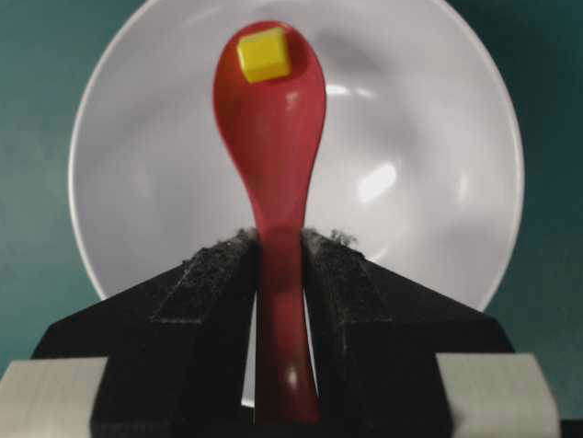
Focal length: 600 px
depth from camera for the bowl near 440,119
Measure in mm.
Approx. 221 mm
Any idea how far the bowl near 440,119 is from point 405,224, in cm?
Approx. 4.5 cm
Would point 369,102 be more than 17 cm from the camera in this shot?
Yes
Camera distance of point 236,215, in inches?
Approx. 10.0 in
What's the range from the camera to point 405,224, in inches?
Approx. 9.6 in
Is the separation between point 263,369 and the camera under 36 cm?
Yes
